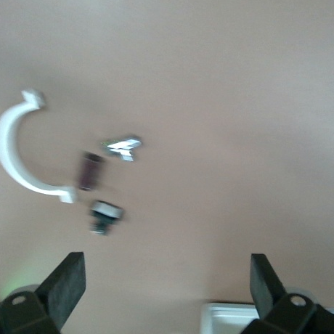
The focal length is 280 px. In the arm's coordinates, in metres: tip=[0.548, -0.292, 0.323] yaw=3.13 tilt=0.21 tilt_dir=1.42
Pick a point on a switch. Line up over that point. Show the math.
Switch: pixel (105, 212)
Going straight down, the gripper lands at: (184, 142)
Gap right in the image: about -0.146 m
Gap up in the image: about -0.124 m
Image right, in the arm's axes = (cos(yaw), sin(yaw)) = (cos(3.13), sin(3.13)) = (-1.000, 0.012)
Image up, in the arm's axes = (-sin(yaw), cos(yaw)) = (-0.012, -1.000)
Move = gap right * image right + gap up * image up = -0.146 * (-1.000, 0.012) + (-0.124) * (-0.012, -1.000) = (0.147, 0.122) m
Goal = tip + move = (0.548, -0.292) + (0.147, 0.122) = (0.695, -0.170) m
Length of the move = sqrt(0.147^2 + 0.122^2) = 0.191 m
Lined up before moving (within 0.02 m)? 0.191 >= 0.02, so no
